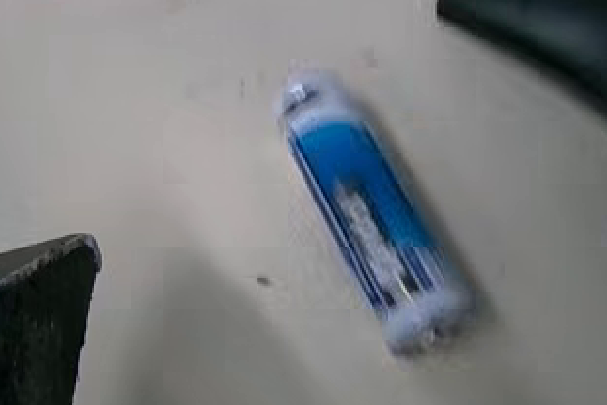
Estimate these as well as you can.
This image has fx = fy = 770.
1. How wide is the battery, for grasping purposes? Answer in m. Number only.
0.015
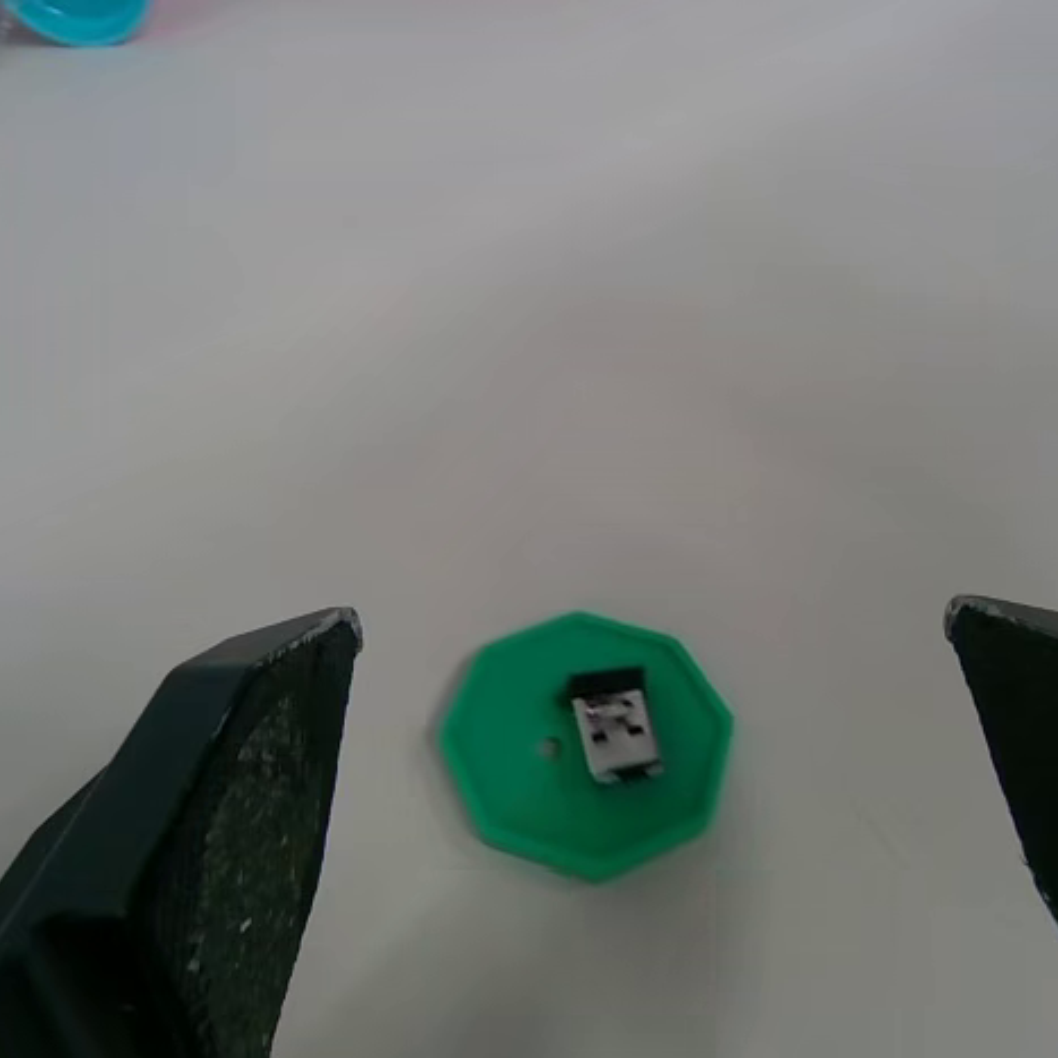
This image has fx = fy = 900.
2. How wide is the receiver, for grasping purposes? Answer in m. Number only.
0.013
